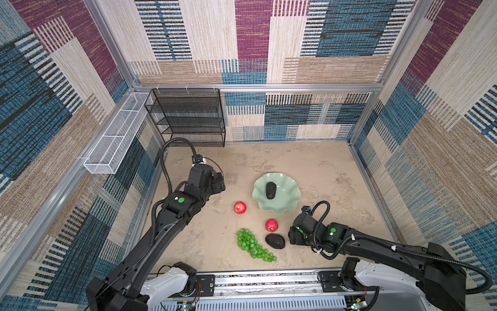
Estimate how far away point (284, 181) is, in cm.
100.4
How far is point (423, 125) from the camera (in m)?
0.748
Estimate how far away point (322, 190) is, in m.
1.022
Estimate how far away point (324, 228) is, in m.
0.646
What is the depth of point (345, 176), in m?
1.067
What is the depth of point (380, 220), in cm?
91.4
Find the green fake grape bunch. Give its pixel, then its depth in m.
(247, 241), 0.813 m
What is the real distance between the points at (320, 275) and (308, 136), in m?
0.788
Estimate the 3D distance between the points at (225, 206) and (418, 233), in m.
0.815
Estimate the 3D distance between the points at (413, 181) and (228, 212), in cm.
80.5
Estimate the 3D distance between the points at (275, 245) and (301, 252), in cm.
12.2
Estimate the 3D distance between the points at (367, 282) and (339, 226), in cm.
19.9
